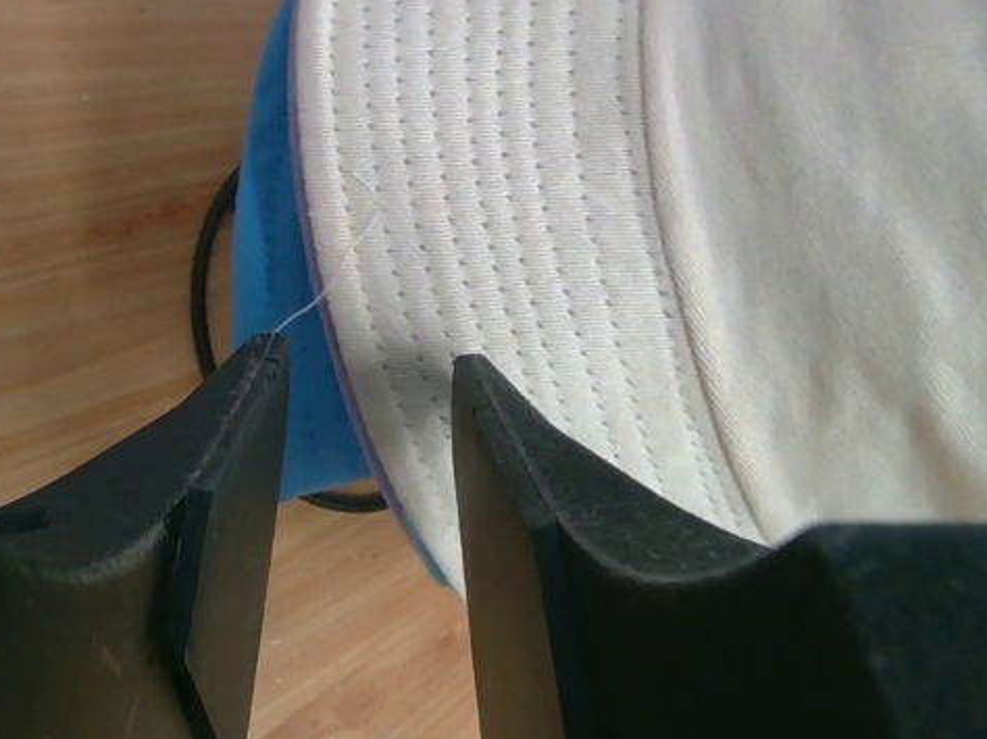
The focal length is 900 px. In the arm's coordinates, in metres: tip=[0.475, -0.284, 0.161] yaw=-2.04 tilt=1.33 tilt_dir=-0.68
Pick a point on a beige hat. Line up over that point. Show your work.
Beige hat: pixel (769, 61)
Spot straight below the gripper: (342, 370)
Gap right in the picture ~ 0.037 m
Gap up in the picture ~ 0.048 m
Picture right, in the arm's axes = (cos(yaw), sin(yaw)) = (cos(-2.04), sin(-2.04)) = (-0.452, -0.892)
Picture up, in the arm's axes = (-sin(yaw), cos(yaw)) = (0.892, -0.452)
Move = gap right * picture right + gap up * picture up = 0.037 * (-0.452, -0.892) + 0.048 * (0.892, -0.452) = (0.026, -0.055) m
Goal = tip + move = (0.475, -0.284) + (0.026, -0.055) = (0.501, -0.339) m
Distance to move = sqrt(0.026**2 + (-0.055)**2) = 0.061 m
Lined up already (within 0.02 m)? 0.061 >= 0.02, so no
